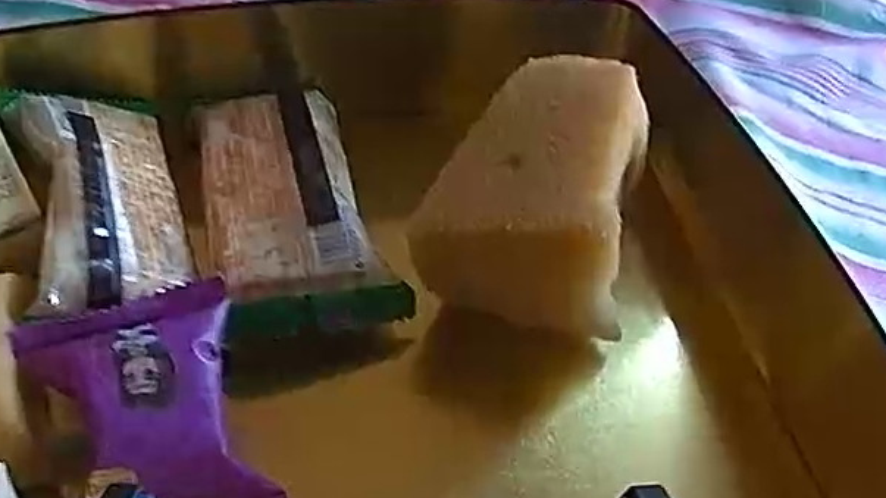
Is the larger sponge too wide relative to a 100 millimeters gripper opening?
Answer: No.
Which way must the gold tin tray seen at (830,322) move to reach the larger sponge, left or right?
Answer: Left.
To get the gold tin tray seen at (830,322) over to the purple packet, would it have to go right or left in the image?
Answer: Left.
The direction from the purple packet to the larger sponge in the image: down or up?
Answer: Up.
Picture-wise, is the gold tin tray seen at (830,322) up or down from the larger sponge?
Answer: Down.
